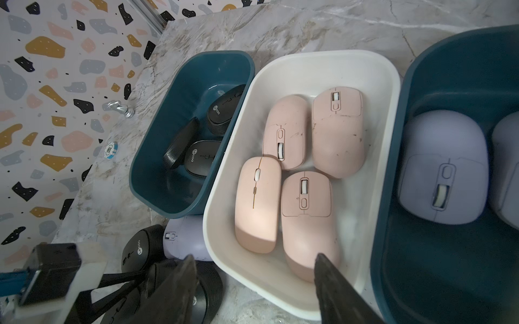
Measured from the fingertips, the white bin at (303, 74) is 23 centimeters away.
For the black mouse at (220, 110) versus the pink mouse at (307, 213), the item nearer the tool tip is the pink mouse.
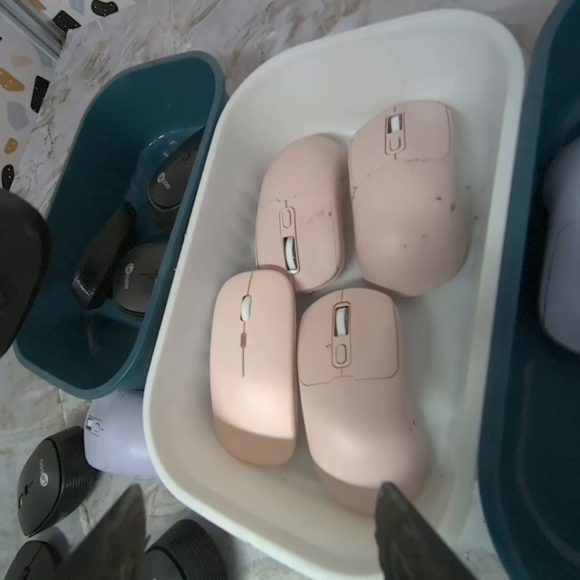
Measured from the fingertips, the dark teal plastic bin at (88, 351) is 28 centimeters away.
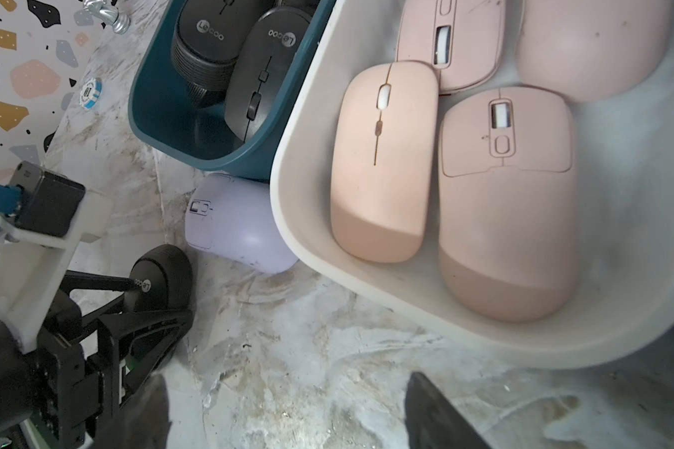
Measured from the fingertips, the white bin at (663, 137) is 19 centimeters away.
